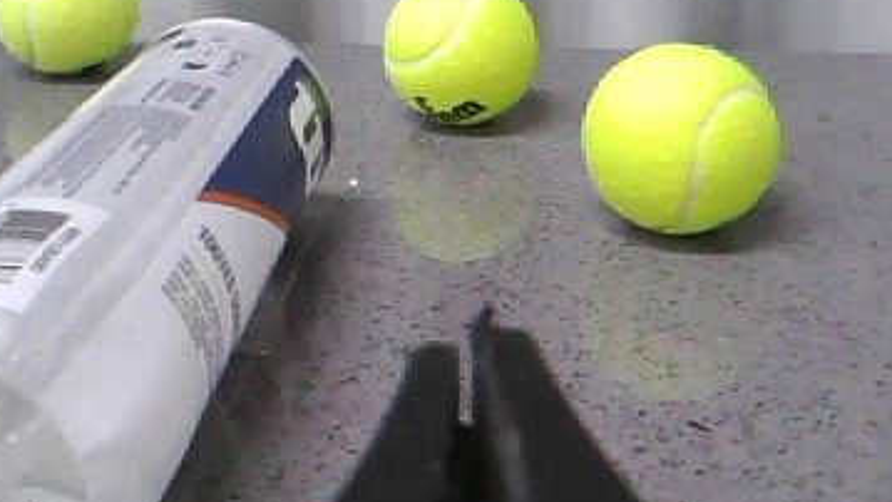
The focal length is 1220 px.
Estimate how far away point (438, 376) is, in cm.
10.4
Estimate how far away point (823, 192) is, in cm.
46.3
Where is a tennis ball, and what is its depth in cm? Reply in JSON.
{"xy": [677, 127], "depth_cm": 39.8}
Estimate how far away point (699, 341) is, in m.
0.35
